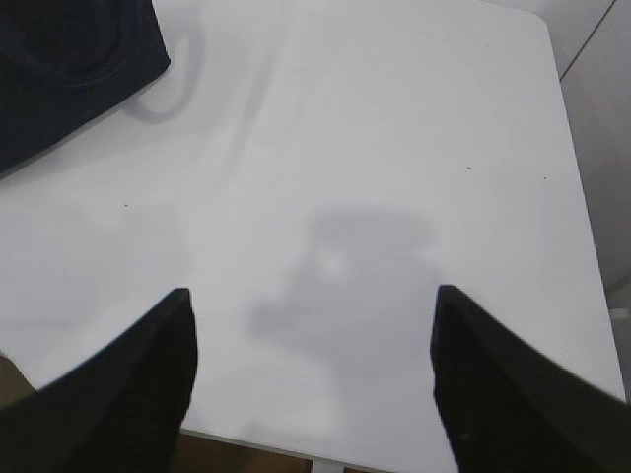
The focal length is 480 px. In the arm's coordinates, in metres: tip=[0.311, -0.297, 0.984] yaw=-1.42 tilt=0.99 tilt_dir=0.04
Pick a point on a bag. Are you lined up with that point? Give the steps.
Bag: pixel (75, 56)
Where the gripper would land if it went straight down: (251, 443)
Offset right in the image ≈ -0.140 m
Offset up in the image ≈ 0.241 m
Image right, in the arm's axes = (cos(yaw), sin(yaw)) = (cos(-1.42), sin(-1.42)) = (0.150, -0.989)
Image up, in the arm's axes = (-sin(yaw), cos(yaw)) = (0.989, 0.150)
Move = offset right × image right + offset up × image up = -0.140 × (0.150, -0.989) + 0.241 × (0.989, 0.150) = (0.217, 0.175) m
Goal = tip + move = (0.311, -0.297) + (0.217, 0.175) = (0.528, -0.122) m
Distance to move = √(0.217² + 0.175²) = 0.279 m
Lined up (within 0.02 m)? 0.279 ≥ 0.02, so no
